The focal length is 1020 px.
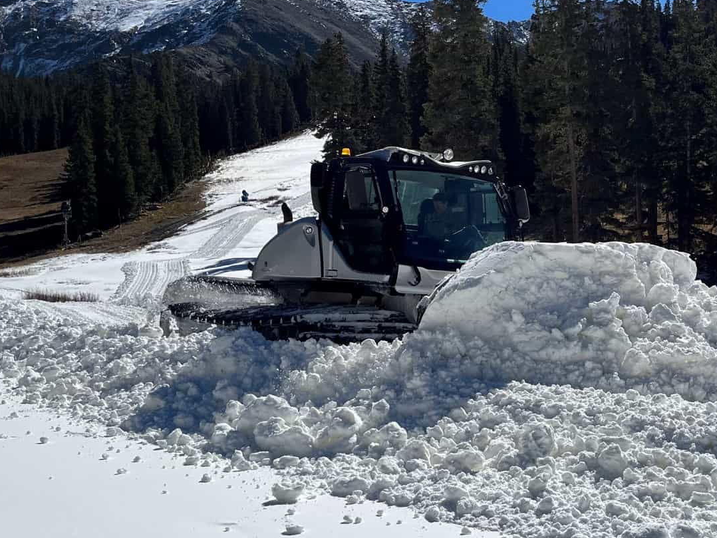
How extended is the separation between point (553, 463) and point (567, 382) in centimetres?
200

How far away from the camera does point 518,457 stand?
6.50 m

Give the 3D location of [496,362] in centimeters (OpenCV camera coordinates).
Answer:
(117, 79, 857)

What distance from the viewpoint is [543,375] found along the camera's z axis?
836cm

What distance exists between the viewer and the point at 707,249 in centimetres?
4425

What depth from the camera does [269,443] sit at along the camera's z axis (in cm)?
753

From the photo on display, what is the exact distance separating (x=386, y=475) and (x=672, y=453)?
5.88 ft

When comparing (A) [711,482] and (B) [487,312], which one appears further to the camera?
(B) [487,312]

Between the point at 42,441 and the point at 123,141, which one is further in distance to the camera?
the point at 123,141

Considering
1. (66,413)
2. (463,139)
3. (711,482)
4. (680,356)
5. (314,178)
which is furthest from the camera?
(463,139)

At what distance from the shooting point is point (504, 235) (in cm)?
1349

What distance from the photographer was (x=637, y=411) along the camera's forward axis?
6.91 metres

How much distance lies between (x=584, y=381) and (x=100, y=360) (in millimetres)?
5793

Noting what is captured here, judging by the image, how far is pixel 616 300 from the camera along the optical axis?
895 centimetres

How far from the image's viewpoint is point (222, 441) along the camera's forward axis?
25.7 ft

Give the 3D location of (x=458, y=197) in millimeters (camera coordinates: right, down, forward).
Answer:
(1315, -931, 13394)

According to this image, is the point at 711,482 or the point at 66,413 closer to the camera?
the point at 711,482

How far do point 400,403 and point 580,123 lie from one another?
33.2m

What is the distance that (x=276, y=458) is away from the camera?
728 centimetres

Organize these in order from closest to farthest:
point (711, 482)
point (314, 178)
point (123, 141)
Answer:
point (711, 482) → point (314, 178) → point (123, 141)

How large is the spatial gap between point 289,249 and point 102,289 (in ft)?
83.7

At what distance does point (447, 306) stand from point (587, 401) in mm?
2262

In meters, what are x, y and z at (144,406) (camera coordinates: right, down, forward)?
(-1.87, 1.22, 9.14)
